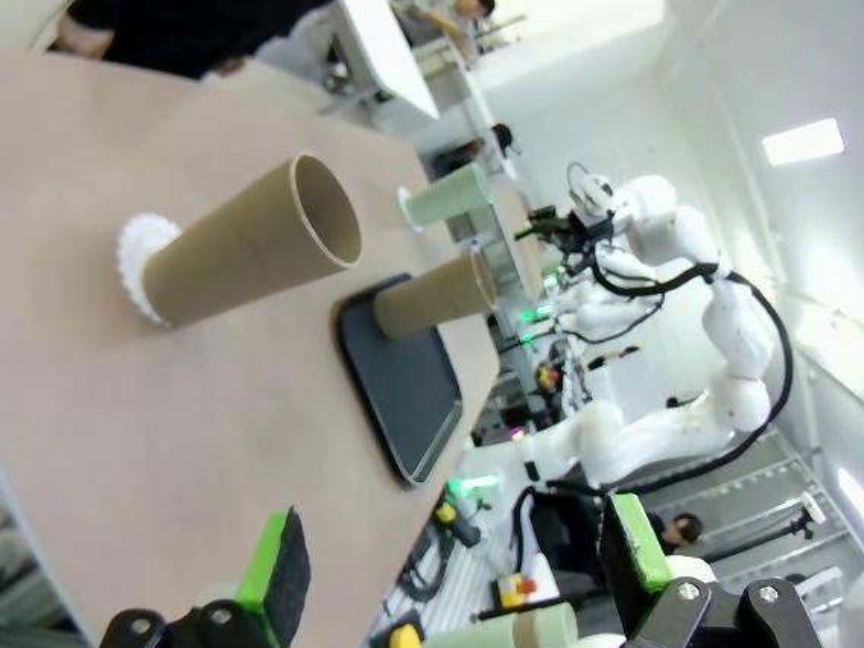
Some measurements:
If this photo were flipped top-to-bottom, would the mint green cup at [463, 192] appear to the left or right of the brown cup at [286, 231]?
right
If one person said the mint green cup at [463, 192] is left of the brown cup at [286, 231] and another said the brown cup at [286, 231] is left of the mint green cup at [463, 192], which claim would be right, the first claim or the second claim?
the second claim
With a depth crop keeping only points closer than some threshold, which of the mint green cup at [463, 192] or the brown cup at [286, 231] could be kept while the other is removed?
the brown cup
